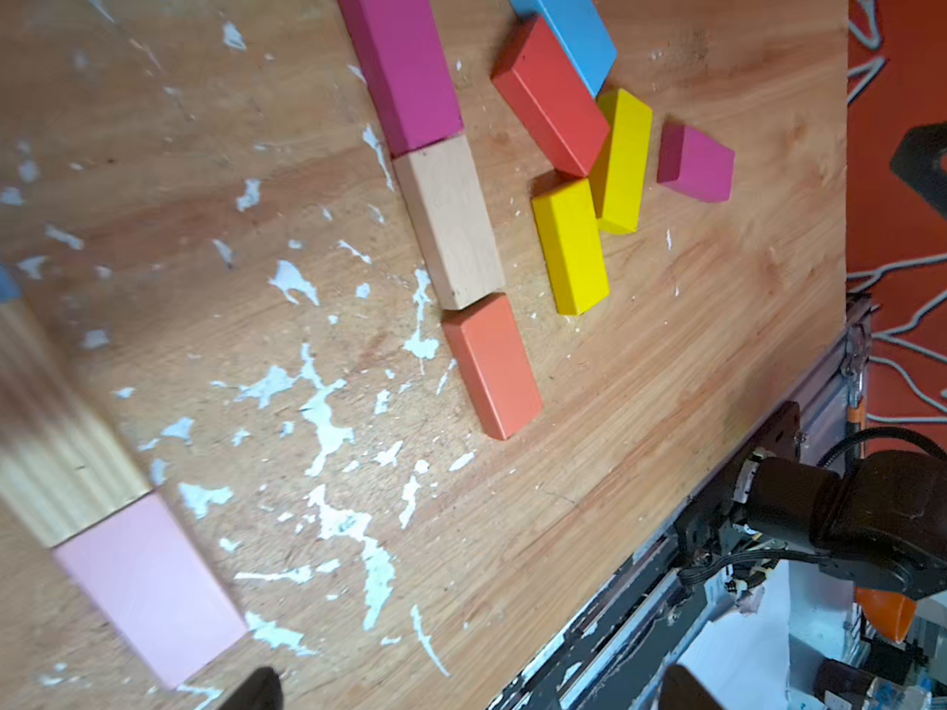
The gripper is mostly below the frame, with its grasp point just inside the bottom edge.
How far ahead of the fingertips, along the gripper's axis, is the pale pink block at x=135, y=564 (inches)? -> 2.1in.
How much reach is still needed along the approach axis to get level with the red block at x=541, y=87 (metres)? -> 0.191m.
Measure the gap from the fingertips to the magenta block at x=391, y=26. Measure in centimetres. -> 19.7cm.
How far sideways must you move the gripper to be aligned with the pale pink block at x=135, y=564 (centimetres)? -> 10.4cm to the left.
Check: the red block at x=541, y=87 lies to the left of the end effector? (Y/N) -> N.
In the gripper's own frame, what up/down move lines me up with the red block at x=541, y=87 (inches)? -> 4.4in up.
